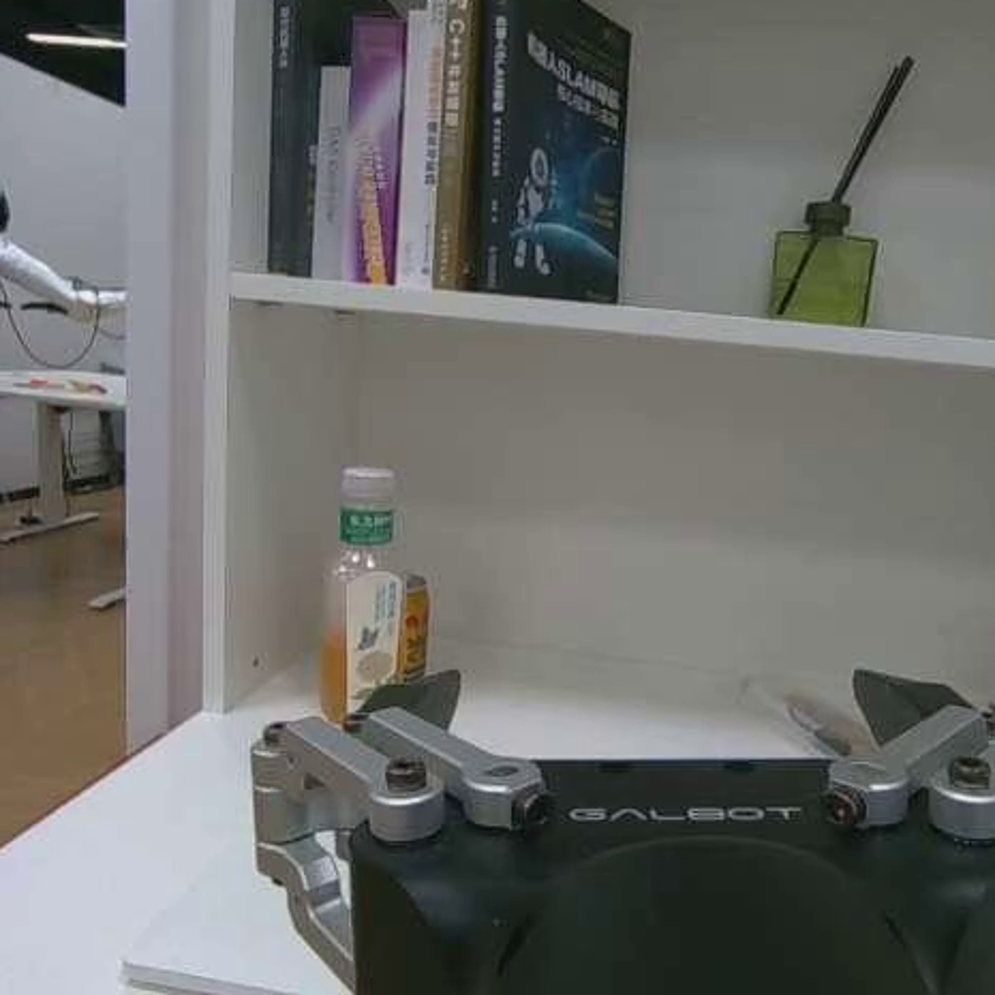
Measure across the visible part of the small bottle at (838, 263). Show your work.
Actual size ≈ 8.4 cm
Edges: (776, 257), (874, 267)
Size in the image = √((874 − 776)² + (267 − 257)²) = 99 px
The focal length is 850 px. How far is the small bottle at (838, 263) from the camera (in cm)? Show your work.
Depth = focal length × actual size ÷ size in the image = 850 × 8.4 ÷ 99 = 72.1 cm
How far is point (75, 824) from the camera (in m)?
0.493
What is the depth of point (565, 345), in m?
0.780
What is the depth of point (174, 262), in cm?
83.6
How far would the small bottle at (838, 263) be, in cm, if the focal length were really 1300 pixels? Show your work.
Depth = focal length × actual size ÷ size in the image = 1300 × 8.4 ÷ 99 = 110.3 cm
